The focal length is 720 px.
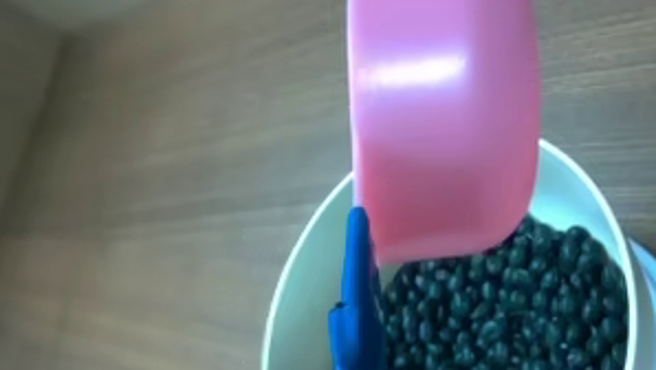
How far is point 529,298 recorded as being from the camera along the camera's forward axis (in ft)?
0.95

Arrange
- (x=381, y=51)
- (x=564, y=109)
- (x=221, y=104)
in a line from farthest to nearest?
1. (x=221, y=104)
2. (x=564, y=109)
3. (x=381, y=51)

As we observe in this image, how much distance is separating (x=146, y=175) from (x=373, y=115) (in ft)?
1.90

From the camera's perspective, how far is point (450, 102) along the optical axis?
118 mm

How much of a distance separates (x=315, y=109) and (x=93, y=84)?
1.335 feet

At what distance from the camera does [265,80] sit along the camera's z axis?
585 mm

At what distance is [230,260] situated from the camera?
1.750 ft

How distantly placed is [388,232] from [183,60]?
605mm

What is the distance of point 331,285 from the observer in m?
0.33

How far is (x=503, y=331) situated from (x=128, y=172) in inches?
19.33

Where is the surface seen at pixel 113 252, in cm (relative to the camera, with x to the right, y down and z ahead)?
(-19.4, 6.2, 66.5)

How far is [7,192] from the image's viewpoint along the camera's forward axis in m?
0.91

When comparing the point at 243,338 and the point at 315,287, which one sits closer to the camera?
the point at 315,287

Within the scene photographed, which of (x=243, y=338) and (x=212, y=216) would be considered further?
(x=212, y=216)

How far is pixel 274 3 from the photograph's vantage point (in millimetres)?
619

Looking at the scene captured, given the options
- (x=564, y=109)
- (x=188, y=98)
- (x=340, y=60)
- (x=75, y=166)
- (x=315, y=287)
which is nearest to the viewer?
(x=315, y=287)

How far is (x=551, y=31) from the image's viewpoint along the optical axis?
396 mm

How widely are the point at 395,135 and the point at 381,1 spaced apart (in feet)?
0.08

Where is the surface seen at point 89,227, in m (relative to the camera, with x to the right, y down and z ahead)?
(-0.233, 0.043, 0.719)

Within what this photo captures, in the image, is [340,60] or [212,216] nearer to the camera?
[340,60]

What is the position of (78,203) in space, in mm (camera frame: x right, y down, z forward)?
(-255, 20, 754)

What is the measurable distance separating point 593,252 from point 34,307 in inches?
24.78

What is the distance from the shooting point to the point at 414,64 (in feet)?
0.39
